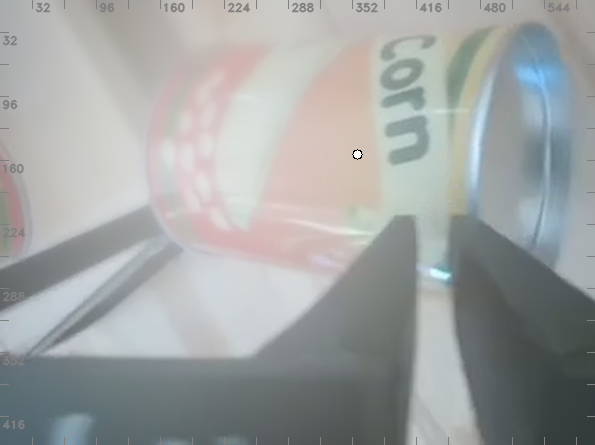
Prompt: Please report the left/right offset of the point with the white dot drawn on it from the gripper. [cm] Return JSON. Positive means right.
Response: {"right_cm": -1.5}

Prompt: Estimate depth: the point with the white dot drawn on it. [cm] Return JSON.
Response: {"value_cm": 11.5}

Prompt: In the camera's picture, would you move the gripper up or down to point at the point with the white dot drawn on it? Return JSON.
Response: {"value": "up"}

